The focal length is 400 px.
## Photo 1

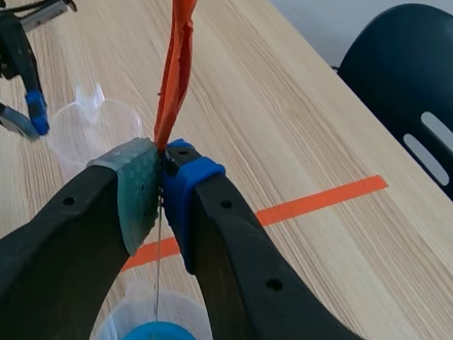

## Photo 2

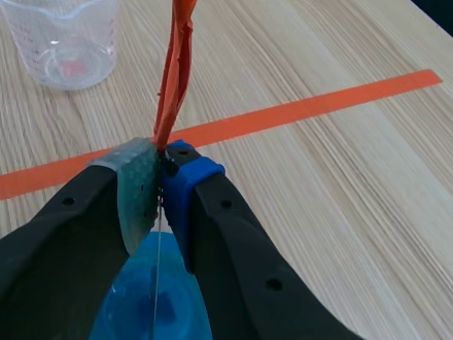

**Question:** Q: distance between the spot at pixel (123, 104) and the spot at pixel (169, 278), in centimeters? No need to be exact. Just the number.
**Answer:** 15

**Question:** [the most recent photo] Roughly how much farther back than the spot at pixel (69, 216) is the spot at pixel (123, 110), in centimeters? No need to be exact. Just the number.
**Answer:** 24

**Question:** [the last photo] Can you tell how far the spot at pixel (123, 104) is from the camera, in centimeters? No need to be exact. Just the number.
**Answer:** 32

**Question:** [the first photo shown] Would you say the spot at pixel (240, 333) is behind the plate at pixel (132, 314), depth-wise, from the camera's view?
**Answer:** no

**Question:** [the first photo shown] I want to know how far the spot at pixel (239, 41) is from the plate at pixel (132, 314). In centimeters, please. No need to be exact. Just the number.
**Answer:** 45

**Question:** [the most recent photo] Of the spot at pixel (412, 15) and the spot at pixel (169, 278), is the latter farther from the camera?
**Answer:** no

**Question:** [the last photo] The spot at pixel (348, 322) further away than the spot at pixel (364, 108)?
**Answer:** no

